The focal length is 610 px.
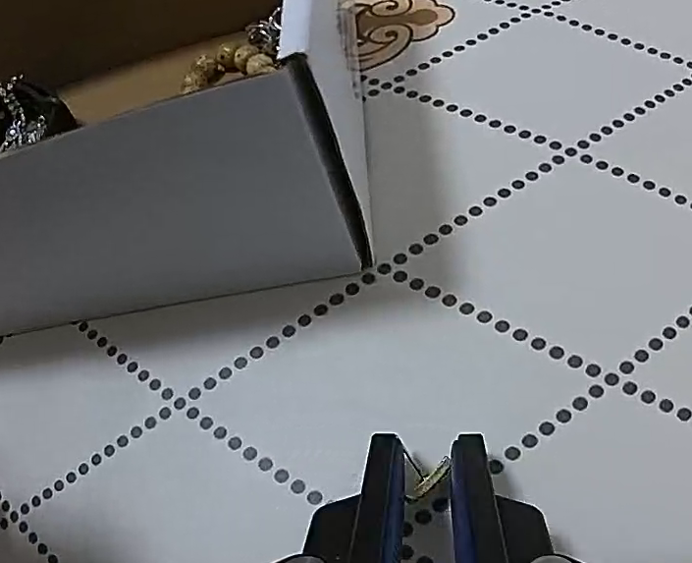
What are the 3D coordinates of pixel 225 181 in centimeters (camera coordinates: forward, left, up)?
(12.1, 2.5, 2.0)

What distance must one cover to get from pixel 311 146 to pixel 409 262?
0.051 meters

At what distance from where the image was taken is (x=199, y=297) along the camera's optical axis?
0.530ft

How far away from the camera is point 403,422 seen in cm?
13.5

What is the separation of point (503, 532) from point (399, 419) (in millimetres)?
56

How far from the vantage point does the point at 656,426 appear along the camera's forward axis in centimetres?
12.0

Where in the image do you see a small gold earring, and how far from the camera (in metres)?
[431,472], 0.128 metres

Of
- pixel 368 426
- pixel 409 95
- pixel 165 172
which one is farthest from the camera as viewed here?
pixel 409 95

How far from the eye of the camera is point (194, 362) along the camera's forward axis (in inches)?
6.10

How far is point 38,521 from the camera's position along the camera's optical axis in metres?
0.143

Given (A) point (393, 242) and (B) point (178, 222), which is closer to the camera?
(B) point (178, 222)

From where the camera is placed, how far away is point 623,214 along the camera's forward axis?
0.484 ft

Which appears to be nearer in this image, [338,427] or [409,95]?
[338,427]

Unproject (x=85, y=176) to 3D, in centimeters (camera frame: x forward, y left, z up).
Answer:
(11.4, 5.3, 2.1)

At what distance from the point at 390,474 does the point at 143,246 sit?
0.079m

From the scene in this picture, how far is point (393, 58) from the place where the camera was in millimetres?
194

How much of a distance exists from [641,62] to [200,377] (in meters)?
0.166

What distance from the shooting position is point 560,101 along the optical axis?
0.171 meters
